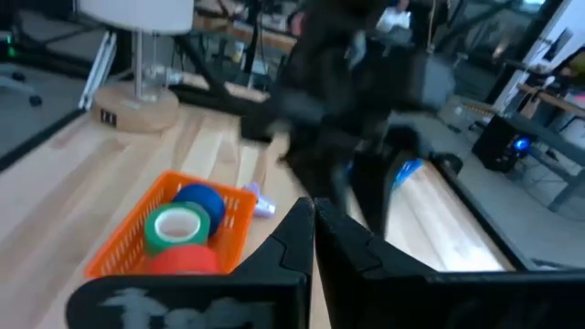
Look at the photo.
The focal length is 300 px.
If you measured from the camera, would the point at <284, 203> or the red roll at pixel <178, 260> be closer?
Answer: the red roll at pixel <178, 260>
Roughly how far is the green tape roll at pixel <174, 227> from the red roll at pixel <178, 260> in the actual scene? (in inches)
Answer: roughly 2.2 in
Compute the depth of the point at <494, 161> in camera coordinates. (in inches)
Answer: roughly 120.0 in
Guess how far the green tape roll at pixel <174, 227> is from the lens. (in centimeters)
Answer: roughly 29.4 cm
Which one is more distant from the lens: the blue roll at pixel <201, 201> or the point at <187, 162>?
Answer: the point at <187, 162>
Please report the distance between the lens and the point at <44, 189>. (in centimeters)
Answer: roughly 34.5 cm
